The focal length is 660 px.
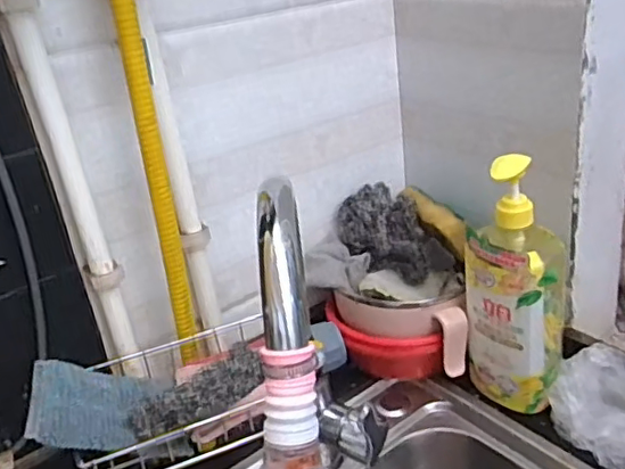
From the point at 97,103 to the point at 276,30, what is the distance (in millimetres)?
196

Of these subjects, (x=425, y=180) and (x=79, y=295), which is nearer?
(x=79, y=295)

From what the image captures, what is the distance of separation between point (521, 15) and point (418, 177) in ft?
0.849

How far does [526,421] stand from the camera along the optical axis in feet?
2.143

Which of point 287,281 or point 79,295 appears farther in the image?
point 79,295

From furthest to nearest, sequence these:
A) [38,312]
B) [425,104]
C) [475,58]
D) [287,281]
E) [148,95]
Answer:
[425,104] → [475,58] → [38,312] → [148,95] → [287,281]

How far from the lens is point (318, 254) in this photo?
0.734 m

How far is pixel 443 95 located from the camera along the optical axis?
0.738 m

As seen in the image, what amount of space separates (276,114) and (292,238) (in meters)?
0.349

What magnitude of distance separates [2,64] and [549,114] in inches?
19.09

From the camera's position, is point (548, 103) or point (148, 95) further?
point (548, 103)

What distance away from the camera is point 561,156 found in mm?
640

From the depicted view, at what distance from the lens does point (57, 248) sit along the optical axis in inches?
23.99

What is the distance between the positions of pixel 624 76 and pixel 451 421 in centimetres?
39.6

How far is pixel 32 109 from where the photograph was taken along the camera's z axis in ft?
1.835

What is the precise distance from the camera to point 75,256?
2.031ft

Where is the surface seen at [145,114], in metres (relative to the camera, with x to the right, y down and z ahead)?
(-0.134, -0.098, 0.550)

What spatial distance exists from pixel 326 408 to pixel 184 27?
1.220 feet

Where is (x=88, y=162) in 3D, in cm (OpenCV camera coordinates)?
(-19.5, -6.4, 60.3)

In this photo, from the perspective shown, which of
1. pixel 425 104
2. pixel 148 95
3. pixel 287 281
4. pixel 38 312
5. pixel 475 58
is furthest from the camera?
pixel 425 104

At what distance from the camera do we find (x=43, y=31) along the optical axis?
548 mm

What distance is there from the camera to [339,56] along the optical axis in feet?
2.409

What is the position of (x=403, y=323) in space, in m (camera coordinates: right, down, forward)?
(0.099, 0.096, 0.705)
